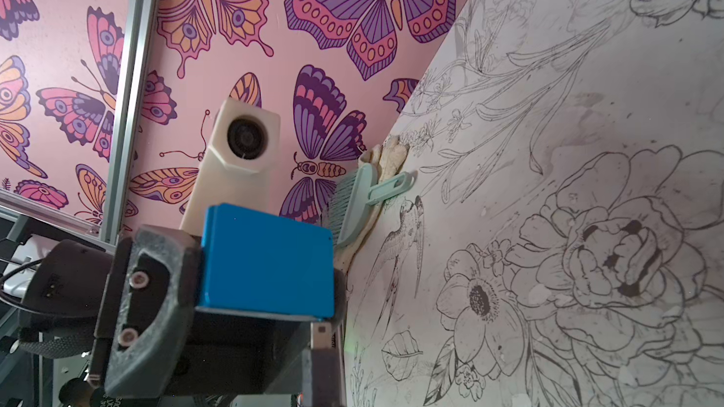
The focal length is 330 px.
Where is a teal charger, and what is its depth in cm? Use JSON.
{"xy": [267, 270], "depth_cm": 9.4}
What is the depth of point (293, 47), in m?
0.51
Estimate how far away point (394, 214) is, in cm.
39.0
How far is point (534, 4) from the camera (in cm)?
28.1
